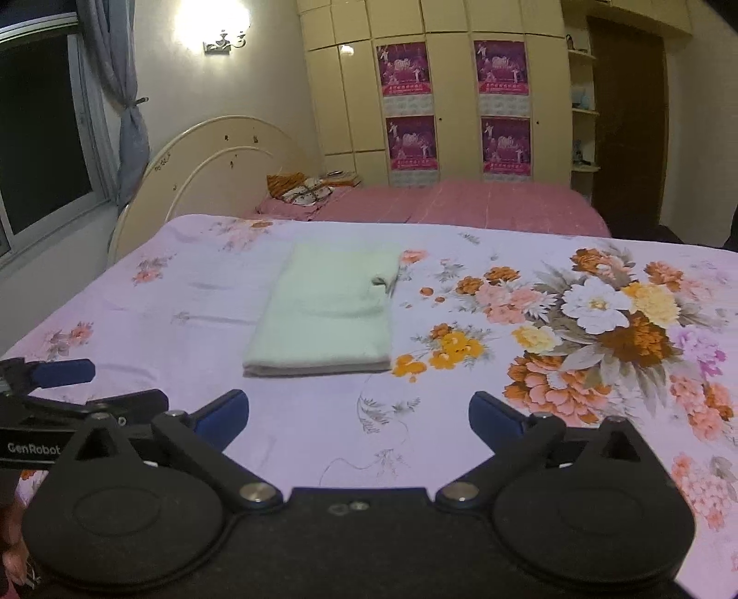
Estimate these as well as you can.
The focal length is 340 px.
Q1. I need to know which of the spot at (595,118) and the spot at (446,327) is farther from the camera.
A1. the spot at (595,118)

Q2. Find the real distance, not the image one, between the spot at (278,261) and the spot at (446,327).
A2. 38.5 centimeters

Q3. Length of the straight line joining the spot at (595,118) and the spot at (338,355)?
A3. 331.7 centimeters

Q4. Camera distance of the spot at (226,372)?
A4. 42.7 centimeters

